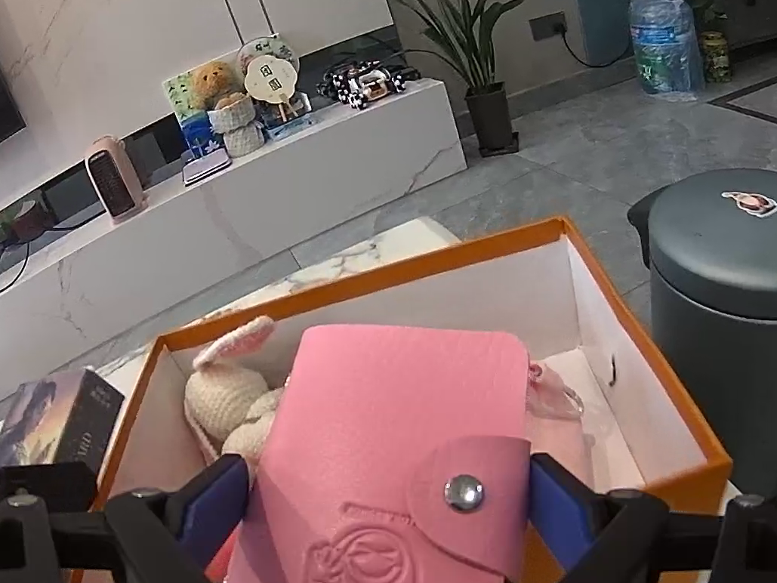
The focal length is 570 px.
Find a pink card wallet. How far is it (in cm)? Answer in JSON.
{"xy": [353, 525], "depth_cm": 11.6}
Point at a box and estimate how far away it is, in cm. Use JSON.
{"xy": [63, 415], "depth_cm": 19.1}
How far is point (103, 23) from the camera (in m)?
1.373
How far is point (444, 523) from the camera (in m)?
0.113
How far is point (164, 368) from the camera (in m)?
0.377
